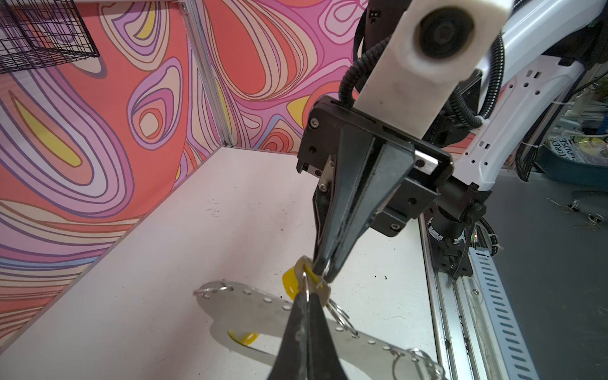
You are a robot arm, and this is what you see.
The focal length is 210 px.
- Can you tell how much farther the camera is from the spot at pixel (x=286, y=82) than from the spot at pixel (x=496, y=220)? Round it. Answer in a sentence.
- The depth offset of the spot at pixel (x=286, y=82) relative to the spot at pixel (x=496, y=220) is 8in.
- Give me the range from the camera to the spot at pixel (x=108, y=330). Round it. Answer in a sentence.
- Seen from the camera, the spot at pixel (x=108, y=330) lies at a depth of 15in.
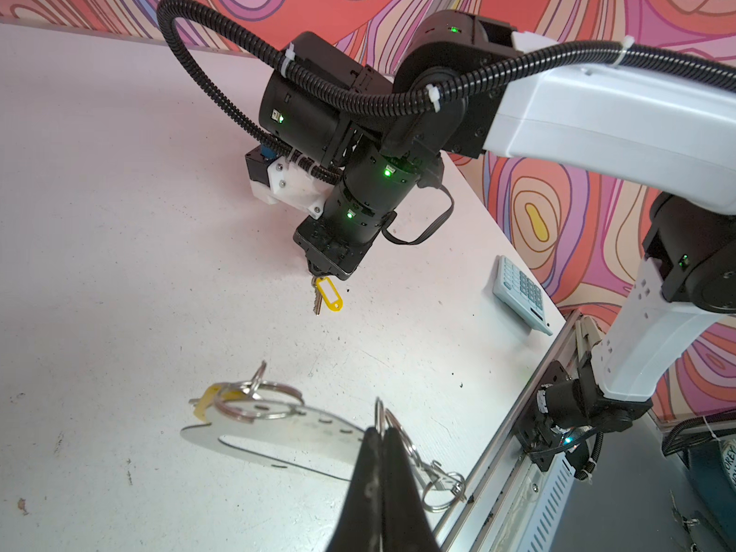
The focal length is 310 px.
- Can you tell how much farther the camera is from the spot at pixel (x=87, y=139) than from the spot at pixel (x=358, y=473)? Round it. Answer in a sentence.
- The depth offset of the spot at pixel (x=87, y=139) relative to the spot at pixel (x=358, y=473) is 11in.
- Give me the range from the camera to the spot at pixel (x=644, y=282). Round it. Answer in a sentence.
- Seen from the camera, the spot at pixel (x=644, y=282) lies at a depth of 12in.
